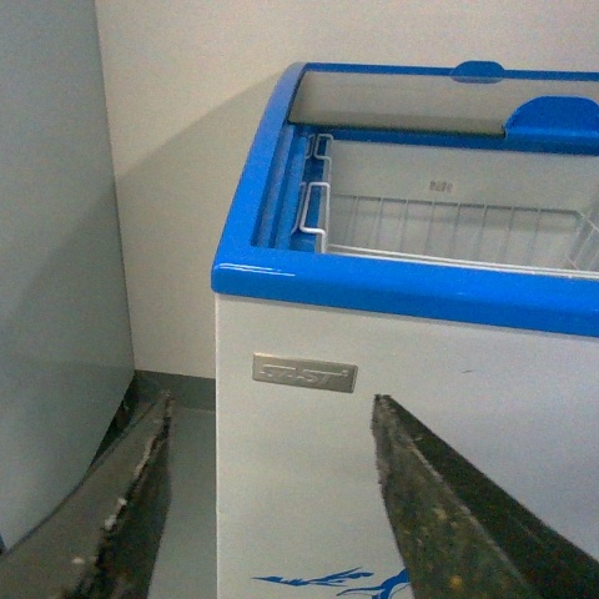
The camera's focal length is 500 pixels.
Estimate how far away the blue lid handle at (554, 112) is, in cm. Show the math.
True span ~ 3.9 cm
Opposite edges: (553, 141), (556, 96)
Span in the image = sqrt((556 - 553)**2 + (141 - 96)**2) = 45 px
Depth = focal length * true span / span in the image = 500 * 3.9 / 45 = 43.3 cm
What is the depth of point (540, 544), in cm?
6.3
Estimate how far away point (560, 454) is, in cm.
34.9
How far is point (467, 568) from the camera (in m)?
0.068
